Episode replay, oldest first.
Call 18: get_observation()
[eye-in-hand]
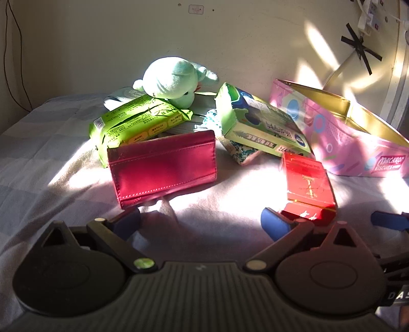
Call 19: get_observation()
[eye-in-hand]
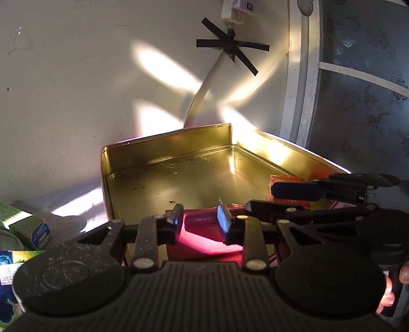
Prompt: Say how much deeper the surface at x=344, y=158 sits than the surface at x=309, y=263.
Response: 42.2 centimetres.

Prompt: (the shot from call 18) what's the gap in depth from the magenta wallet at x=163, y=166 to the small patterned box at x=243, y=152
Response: 5.0 centimetres.

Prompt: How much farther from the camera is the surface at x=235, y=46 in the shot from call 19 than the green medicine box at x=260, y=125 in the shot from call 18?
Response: 18.3 centimetres.

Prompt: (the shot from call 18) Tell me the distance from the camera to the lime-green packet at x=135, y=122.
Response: 21.8 centimetres.

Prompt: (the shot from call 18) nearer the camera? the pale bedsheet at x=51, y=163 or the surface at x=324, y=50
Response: The pale bedsheet at x=51, y=163.

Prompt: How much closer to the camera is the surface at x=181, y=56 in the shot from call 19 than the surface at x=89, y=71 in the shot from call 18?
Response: 5.6 centimetres.

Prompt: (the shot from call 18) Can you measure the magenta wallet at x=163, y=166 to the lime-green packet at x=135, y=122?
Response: 9.2 centimetres.

